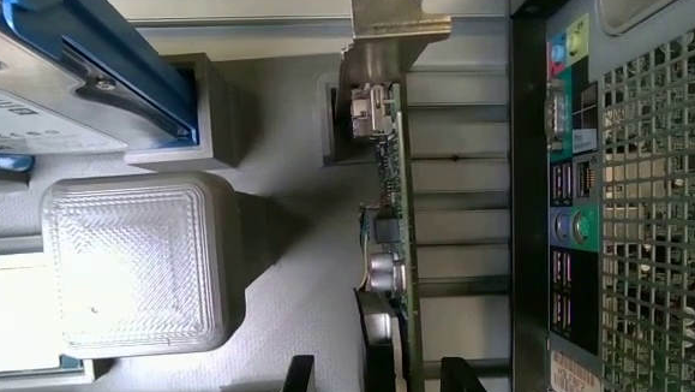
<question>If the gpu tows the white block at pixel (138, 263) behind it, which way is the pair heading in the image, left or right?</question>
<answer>Right</answer>
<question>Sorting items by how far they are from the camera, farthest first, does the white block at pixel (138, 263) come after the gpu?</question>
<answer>Yes</answer>
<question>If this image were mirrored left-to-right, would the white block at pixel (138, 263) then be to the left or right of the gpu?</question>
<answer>Right</answer>
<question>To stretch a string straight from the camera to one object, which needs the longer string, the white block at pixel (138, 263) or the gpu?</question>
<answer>The gpu</answer>
